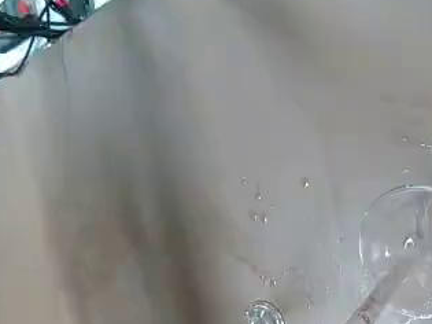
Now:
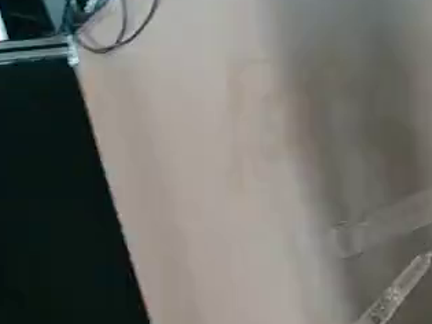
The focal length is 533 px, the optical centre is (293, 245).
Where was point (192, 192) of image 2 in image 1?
[14, 319]
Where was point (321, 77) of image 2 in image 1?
[122, 225]
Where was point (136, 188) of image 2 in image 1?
out of view
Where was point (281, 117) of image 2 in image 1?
[91, 256]
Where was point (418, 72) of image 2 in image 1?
[197, 231]
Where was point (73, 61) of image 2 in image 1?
out of view
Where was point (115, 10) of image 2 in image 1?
out of view
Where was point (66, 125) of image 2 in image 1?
out of view
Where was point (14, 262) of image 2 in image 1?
out of view
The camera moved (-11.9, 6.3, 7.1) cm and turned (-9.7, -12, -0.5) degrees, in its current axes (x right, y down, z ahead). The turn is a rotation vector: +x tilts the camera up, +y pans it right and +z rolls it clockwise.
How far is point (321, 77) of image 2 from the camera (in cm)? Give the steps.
Same point in image 1: (122, 225)
Lens distortion: small
With the camera's turn undone = (122, 225) rotated by (9.7, 12, 0.5) degrees = (238, 135)
Disparity in x = 238 - 321 = -83 px
Pixels from centre = 238 - 293 = -55 px
Depth = (focal length × move right - pixels from centre × move ahead) / disparity = (533 × (-11.9) - (-55) × 7.1) / (-83) = (-6342.7 - (-390.5)) / (-83) = -5952.2 / (-83) = 71.7 cm
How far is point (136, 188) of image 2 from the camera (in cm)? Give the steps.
Same point in image 1: out of view, so can't triangulate
Depth ≈ 131.1 cm
